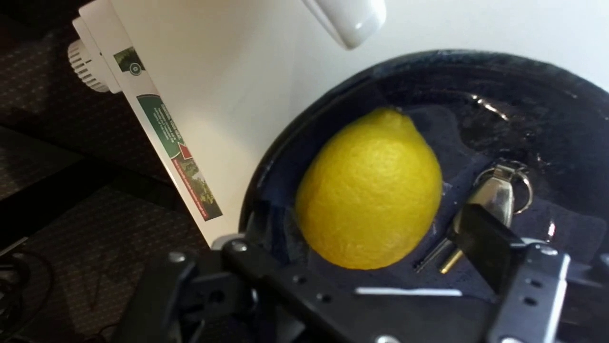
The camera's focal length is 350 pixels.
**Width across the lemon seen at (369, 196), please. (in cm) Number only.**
6.6

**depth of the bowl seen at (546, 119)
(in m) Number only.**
0.153

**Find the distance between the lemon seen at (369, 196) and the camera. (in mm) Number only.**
133

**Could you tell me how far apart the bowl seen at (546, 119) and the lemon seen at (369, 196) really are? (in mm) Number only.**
90

